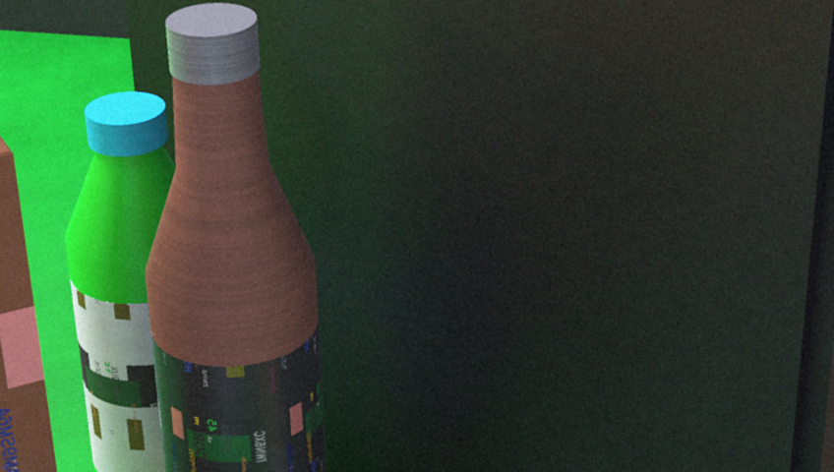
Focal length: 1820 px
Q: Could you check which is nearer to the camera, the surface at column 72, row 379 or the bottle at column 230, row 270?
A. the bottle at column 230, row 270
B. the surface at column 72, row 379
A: A
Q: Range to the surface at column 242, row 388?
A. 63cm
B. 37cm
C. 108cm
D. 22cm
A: A
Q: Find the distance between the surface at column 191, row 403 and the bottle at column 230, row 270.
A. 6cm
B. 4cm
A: A
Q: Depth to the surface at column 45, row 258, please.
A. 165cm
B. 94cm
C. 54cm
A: B
